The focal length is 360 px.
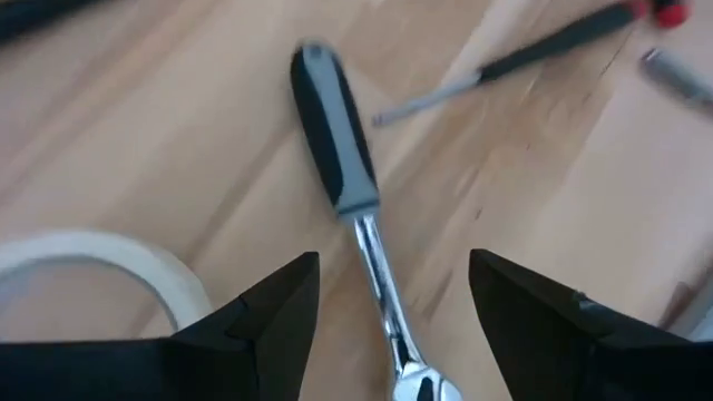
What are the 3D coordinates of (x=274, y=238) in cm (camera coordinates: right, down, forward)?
(-3.7, 1.6, 16.1)

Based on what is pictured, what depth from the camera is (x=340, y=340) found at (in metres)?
0.16

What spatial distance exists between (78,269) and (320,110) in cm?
11.7

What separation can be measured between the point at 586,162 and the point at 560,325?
0.17m

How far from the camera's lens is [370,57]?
177mm

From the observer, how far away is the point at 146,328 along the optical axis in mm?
147

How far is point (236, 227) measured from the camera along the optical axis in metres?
0.16

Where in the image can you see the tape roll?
(111, 267)

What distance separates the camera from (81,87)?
5.91 inches

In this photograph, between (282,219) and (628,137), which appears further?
(628,137)

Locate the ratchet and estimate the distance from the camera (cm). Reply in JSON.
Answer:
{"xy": [355, 201], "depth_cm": 14.8}

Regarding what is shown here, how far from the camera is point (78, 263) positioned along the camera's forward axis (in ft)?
0.47

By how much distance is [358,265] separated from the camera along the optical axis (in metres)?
0.17

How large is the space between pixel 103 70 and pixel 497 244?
7.81 inches

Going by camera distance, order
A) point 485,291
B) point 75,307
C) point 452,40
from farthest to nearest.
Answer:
point 452,40
point 75,307
point 485,291

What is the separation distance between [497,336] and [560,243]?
0.418 ft

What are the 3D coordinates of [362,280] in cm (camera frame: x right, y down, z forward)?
(0.2, 3.6, 16.7)

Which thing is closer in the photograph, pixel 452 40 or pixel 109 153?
pixel 109 153

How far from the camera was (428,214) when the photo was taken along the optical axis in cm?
17.6
